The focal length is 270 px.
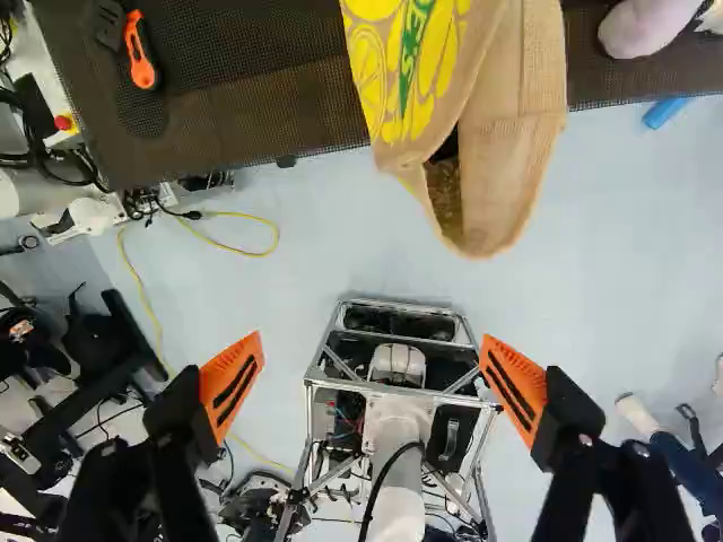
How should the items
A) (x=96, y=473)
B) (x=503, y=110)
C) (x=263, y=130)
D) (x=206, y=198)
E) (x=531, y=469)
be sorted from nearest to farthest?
(x=96, y=473) < (x=503, y=110) < (x=263, y=130) < (x=206, y=198) < (x=531, y=469)

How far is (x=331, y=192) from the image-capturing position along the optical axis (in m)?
1.07

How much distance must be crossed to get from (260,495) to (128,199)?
6.198ft

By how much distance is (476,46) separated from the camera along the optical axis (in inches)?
5.61

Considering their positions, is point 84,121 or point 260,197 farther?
point 260,197

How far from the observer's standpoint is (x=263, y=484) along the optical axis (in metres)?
1.75

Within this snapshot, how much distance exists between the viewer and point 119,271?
4.263ft

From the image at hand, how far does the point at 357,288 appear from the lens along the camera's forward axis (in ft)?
4.02

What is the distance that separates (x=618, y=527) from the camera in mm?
93

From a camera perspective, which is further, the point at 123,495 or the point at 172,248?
the point at 172,248

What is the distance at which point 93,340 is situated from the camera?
1.27 metres

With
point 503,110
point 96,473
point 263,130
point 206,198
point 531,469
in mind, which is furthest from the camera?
point 531,469

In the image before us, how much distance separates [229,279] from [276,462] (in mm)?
1302

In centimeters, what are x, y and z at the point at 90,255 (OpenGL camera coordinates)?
(-136.8, 13.5, -127.9)

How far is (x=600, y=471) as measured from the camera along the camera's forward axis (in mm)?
101

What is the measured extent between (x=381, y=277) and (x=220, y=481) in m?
1.95

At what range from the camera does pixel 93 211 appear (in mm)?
664

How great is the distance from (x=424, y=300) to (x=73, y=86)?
3.759 ft

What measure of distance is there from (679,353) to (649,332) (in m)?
0.22

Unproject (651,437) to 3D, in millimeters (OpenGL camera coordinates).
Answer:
(1329, -738, -1254)

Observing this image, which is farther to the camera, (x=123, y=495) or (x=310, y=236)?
(x=310, y=236)

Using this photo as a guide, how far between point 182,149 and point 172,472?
0.51 metres

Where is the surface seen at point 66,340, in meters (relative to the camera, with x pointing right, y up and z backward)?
(-1.478, -0.274, -1.256)
